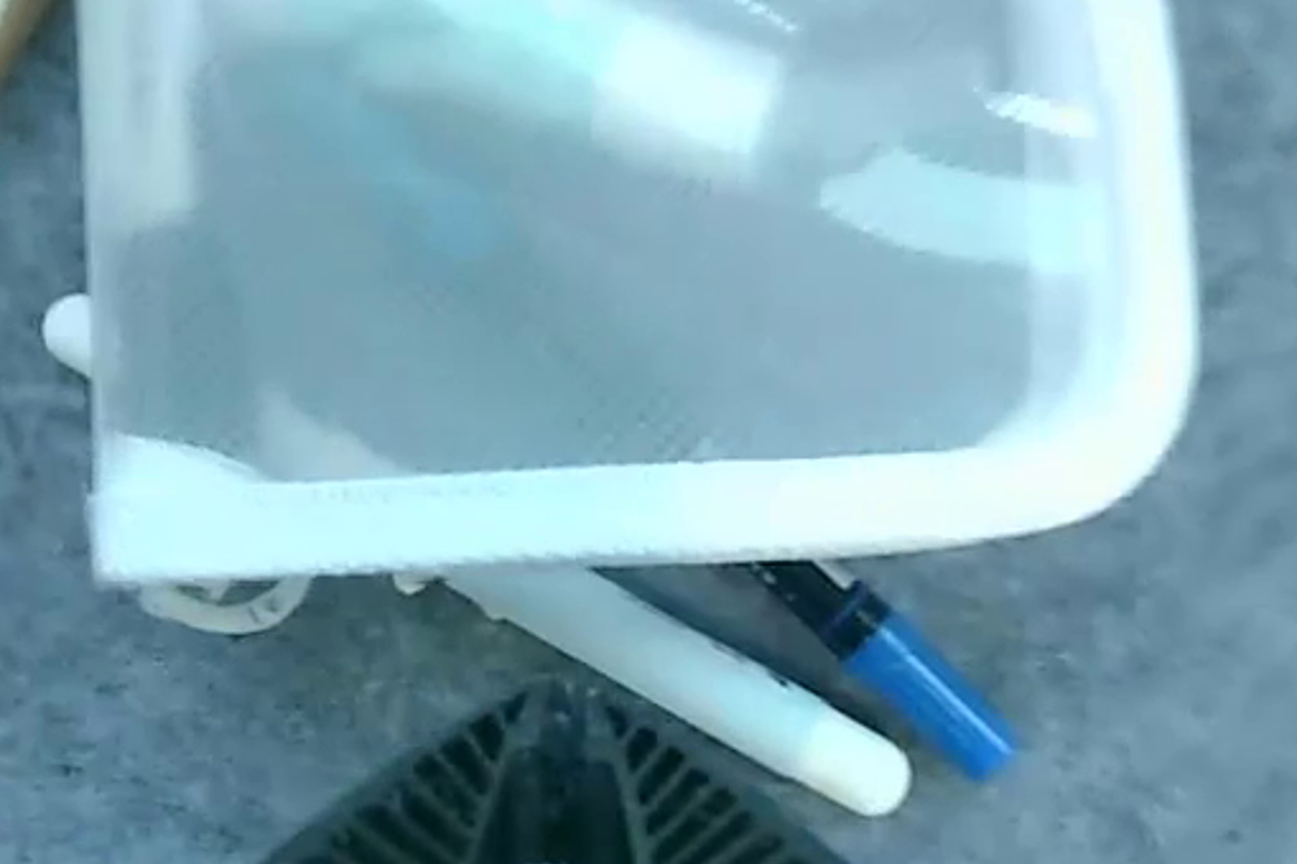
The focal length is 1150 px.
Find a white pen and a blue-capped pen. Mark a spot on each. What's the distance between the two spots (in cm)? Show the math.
White pen: pixel (668, 666), depth ≈ 16.2 cm
Blue-capped pen: pixel (903, 671), depth ≈ 15.6 cm
Gap in the image plane ≈ 3.2 cm
Depth gap = 16.2 - 15.6 = 0.6 cm
Distance = √(gap in the image plane² + depth gap²) = √(3.2² + 0.6²) = 3.3 cm
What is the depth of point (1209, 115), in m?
0.158
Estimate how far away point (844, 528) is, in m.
0.123
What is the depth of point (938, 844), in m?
0.163
